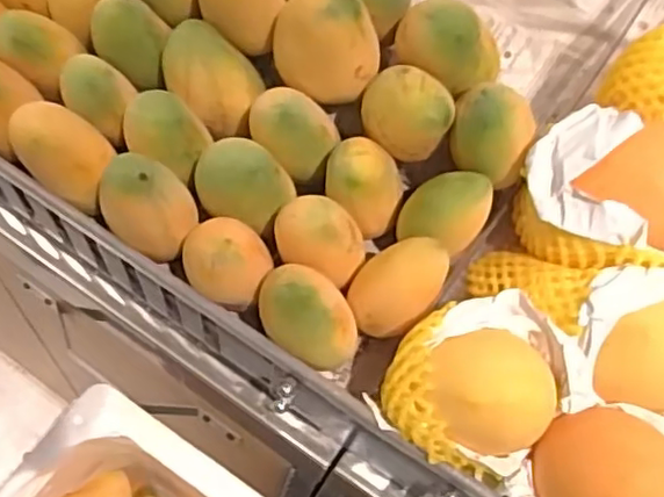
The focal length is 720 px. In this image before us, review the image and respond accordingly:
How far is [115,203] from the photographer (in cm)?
43.1

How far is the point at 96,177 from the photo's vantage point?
1.521 ft

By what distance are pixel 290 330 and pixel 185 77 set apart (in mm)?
191

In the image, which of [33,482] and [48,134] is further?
[33,482]

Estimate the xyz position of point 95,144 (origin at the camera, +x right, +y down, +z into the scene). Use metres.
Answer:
(-0.156, -0.068, 0.469)

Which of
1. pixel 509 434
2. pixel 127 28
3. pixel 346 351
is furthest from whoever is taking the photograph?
pixel 127 28

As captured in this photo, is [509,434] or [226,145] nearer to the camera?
[509,434]

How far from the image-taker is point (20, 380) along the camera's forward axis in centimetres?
129.7

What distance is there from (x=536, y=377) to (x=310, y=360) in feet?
0.436

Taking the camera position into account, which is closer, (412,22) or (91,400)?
(412,22)

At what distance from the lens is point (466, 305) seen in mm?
432

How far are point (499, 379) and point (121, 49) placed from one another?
33.4 cm

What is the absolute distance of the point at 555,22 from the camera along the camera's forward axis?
0.554m

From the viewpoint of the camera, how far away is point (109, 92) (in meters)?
0.478

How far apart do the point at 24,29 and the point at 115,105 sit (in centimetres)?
7.8

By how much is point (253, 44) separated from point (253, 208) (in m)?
0.117

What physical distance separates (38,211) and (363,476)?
321mm

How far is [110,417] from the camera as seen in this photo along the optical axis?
59.0 cm

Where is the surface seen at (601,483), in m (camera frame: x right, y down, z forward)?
(0.141, 0.124, 0.384)

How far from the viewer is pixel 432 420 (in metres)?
0.406

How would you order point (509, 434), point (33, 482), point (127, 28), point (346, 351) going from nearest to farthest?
1. point (509, 434)
2. point (346, 351)
3. point (127, 28)
4. point (33, 482)

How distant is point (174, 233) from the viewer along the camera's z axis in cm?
45.6

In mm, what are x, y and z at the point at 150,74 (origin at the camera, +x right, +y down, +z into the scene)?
(-130, -124, 515)
